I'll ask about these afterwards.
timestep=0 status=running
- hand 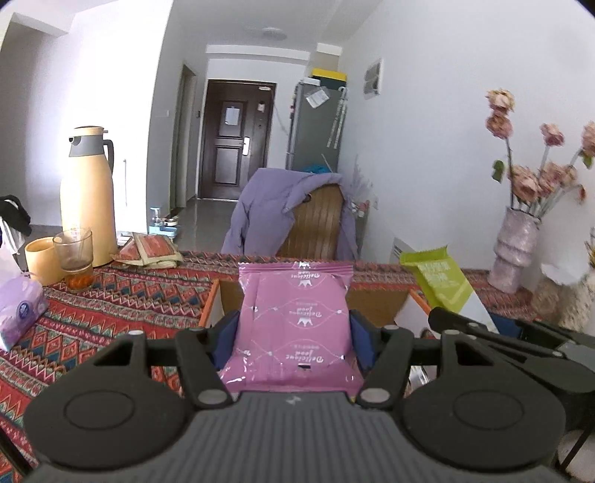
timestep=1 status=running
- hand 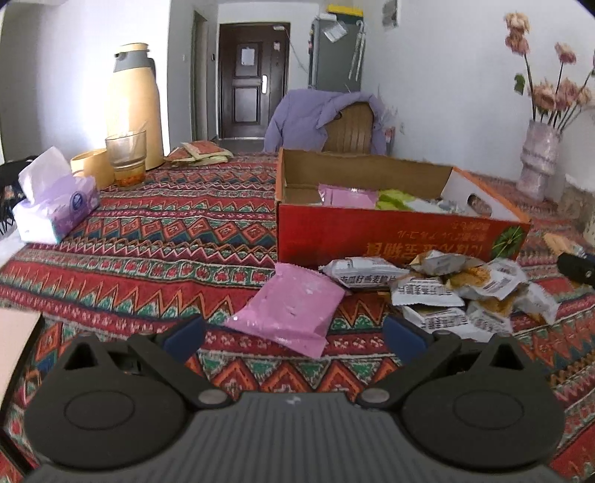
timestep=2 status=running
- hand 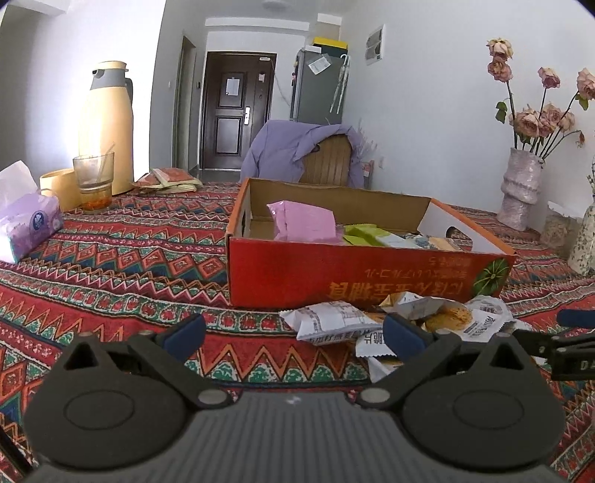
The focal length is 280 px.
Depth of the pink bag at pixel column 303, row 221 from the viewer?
Approximately 0.274 m.

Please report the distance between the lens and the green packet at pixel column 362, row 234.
Approximately 0.377 m.

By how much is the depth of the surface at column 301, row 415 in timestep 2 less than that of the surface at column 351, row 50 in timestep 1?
2.374 m.

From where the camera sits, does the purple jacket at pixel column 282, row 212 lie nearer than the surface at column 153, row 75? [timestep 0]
Yep.

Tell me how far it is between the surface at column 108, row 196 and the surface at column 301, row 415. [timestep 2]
Approximately 0.530 m.

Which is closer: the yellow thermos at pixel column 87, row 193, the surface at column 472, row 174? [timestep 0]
The yellow thermos at pixel column 87, row 193.

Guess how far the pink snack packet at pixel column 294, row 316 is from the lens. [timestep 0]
Approximately 0.139 m.

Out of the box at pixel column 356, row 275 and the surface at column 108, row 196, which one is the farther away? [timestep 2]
The surface at column 108, row 196.

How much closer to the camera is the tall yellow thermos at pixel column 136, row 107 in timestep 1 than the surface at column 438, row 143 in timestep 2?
0.760 m.

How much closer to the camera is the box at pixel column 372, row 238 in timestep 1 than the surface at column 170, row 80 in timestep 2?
2.242 m.

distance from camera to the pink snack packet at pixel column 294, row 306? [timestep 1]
Approximately 0.209 m.

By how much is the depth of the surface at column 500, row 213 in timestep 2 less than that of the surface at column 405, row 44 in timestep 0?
0.738 m.

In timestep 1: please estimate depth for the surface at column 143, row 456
Approximately 0.035 m.

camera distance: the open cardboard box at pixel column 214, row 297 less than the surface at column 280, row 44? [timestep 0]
Yep.

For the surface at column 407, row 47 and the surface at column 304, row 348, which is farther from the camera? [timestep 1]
The surface at column 407, row 47.

